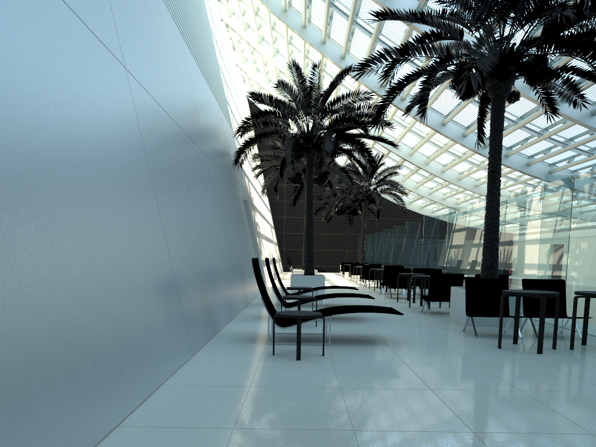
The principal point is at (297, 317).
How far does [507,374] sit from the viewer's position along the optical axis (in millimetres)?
5263

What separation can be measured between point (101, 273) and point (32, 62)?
1437 mm

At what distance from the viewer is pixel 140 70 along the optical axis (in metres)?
6.25

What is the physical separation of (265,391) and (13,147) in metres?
2.61

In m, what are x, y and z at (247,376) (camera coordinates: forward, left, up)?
(5.00, 0.50, -0.58)

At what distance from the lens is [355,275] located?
26.3 m

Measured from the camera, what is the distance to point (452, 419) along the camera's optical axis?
12.3 feet

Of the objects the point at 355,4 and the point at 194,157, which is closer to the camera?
the point at 194,157

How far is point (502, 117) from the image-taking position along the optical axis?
29.9 ft

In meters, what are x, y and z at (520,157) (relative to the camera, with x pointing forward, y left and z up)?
(20.47, -8.96, 6.48)

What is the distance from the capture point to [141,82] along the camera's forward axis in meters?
6.19

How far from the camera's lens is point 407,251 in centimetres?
2015

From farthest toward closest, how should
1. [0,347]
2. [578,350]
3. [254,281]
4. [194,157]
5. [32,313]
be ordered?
[254,281]
[194,157]
[578,350]
[32,313]
[0,347]

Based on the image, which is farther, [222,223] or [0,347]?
[222,223]

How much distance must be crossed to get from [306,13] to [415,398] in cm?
1881

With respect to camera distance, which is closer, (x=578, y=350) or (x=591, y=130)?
(x=578, y=350)

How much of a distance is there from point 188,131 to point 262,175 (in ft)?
93.6

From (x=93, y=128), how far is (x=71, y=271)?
160 cm

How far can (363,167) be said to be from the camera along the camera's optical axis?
1594 cm

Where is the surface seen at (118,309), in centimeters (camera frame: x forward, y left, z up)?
(394, 139, 6)

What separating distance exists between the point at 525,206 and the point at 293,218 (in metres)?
29.6

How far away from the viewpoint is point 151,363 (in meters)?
4.45

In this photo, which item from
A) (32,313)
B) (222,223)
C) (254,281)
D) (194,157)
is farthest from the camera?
(254,281)
